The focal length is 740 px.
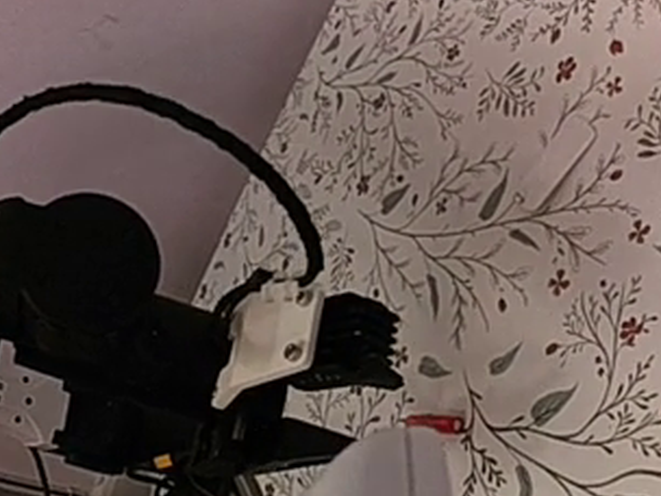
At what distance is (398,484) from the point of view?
67 millimetres

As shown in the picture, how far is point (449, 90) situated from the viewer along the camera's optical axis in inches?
20.78

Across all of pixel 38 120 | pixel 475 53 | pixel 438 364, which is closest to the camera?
pixel 438 364

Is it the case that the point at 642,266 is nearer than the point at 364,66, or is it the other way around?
the point at 642,266

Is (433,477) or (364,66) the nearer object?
(433,477)

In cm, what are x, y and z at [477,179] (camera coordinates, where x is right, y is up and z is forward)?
(9.4, 4.4, 47.1)

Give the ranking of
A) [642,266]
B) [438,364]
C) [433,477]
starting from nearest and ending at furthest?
[433,477], [642,266], [438,364]

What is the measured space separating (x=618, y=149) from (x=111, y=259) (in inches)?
10.30

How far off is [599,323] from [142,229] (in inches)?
8.71

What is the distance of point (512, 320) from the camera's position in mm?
403

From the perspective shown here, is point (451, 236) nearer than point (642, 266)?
No

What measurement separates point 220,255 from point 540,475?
0.52 meters

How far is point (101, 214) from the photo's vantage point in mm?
286

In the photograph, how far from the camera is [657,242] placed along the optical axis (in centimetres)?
33.5

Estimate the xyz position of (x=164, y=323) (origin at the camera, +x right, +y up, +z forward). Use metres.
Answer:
(-0.079, -0.036, 0.348)

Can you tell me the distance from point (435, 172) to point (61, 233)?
0.974ft

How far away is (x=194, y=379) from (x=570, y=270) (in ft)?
0.66

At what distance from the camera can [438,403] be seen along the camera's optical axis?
1.421 feet

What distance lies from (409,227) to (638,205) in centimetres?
19.3

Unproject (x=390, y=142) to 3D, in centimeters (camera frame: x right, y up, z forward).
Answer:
(4.7, 8.2, 57.6)

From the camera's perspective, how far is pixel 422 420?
42.8 cm

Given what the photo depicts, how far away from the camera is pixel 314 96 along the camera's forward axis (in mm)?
726

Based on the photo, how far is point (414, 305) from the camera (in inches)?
19.07
